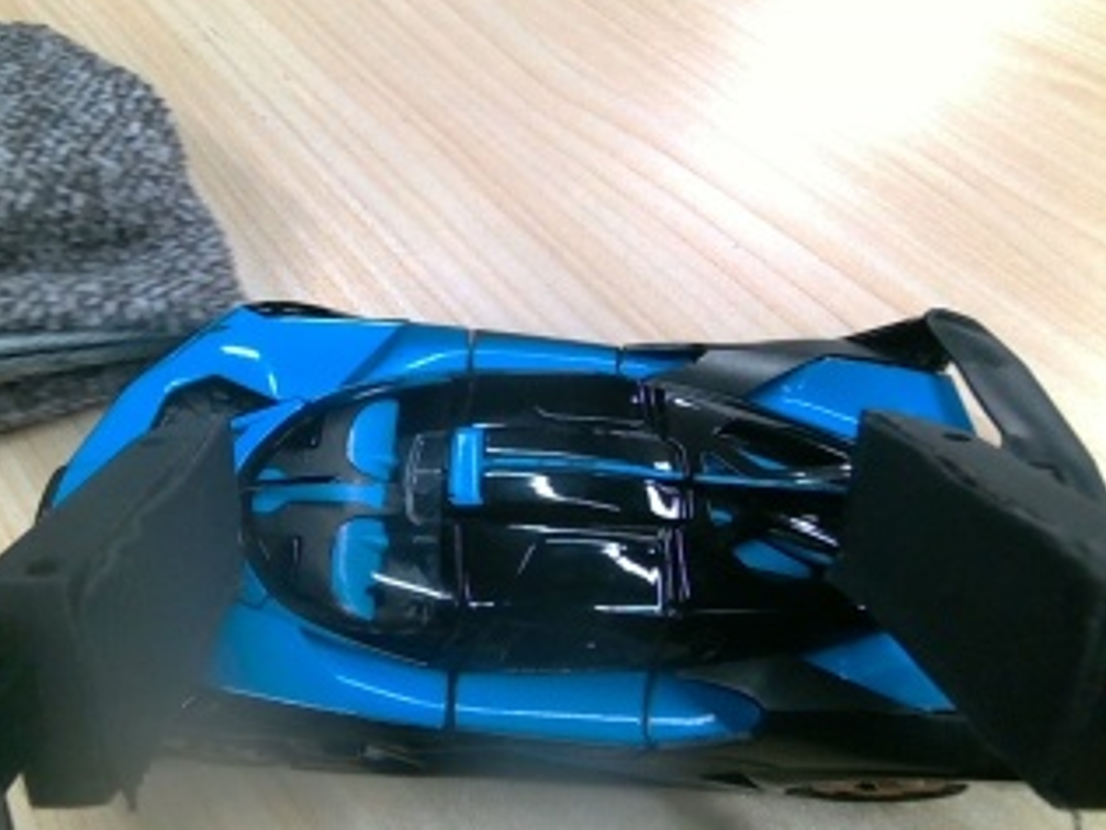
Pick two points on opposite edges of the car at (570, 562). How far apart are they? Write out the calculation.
Actual size ≈ 6.3 cm
Edge pixels: (567, 771), (574, 340)
Size in the image = √((574 − 567)² + (771 − 340)²) = 431 px
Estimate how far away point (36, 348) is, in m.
0.12
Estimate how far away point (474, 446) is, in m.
0.10
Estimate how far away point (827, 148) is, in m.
0.20
